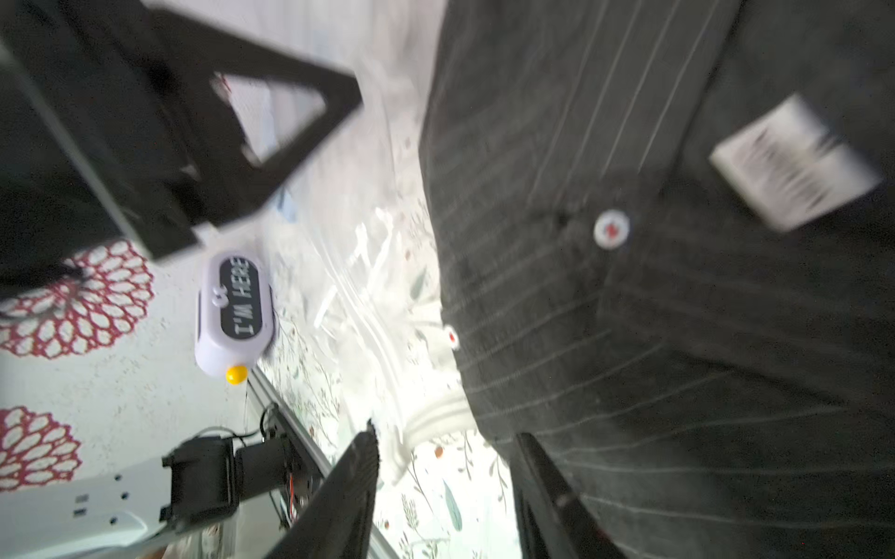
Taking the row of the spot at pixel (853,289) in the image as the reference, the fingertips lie below it.
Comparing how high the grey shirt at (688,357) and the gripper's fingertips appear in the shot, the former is higher.
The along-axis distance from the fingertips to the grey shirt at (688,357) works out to 18 mm.
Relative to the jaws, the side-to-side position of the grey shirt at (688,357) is 80 mm to the right.
